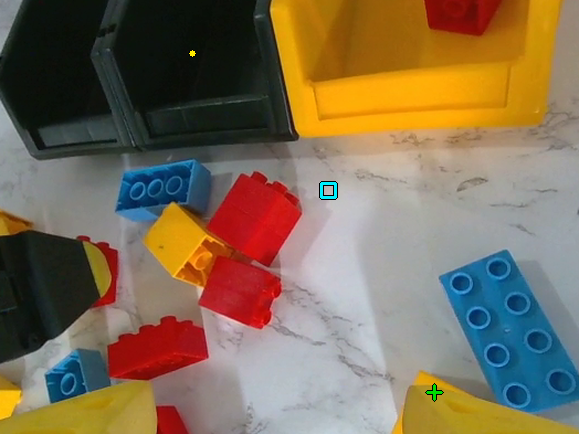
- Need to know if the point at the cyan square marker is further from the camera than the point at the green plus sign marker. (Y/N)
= Y
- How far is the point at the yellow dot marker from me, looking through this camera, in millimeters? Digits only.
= 335
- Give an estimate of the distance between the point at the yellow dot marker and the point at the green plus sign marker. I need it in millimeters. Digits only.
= 314
